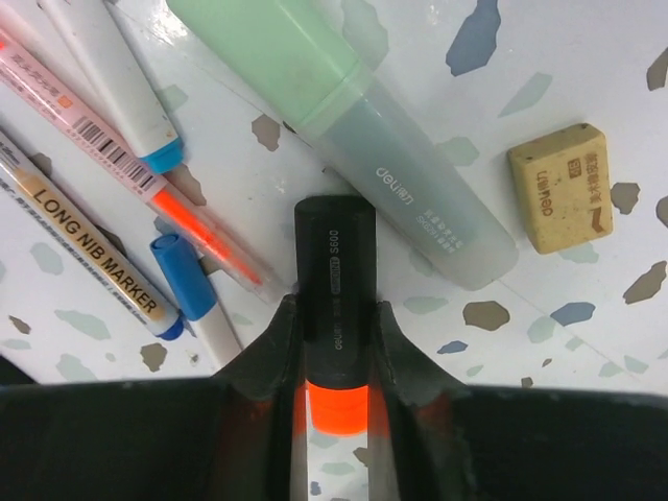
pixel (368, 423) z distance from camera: 148mm
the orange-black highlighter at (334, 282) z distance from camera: 127mm
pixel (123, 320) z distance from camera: 164mm
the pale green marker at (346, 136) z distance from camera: 102mm
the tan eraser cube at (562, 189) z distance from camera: 112mm
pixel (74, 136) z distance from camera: 116mm
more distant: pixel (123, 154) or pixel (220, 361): pixel (220, 361)
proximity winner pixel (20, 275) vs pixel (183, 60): pixel (183, 60)
